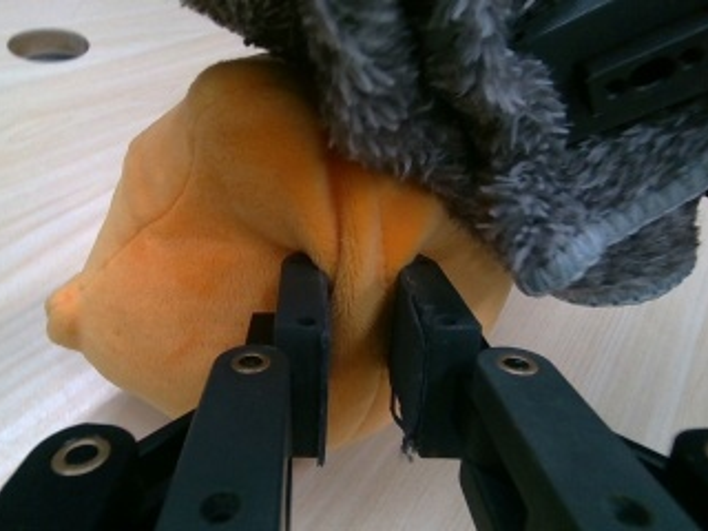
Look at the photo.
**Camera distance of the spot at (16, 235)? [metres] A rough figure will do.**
0.20 metres

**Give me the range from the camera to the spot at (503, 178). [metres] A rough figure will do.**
0.09 metres

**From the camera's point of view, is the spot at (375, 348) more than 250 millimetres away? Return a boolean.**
False

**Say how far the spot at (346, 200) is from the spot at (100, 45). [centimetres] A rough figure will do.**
32 centimetres

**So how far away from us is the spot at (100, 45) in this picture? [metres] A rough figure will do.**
0.32 metres

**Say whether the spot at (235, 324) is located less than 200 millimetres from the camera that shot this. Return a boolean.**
True

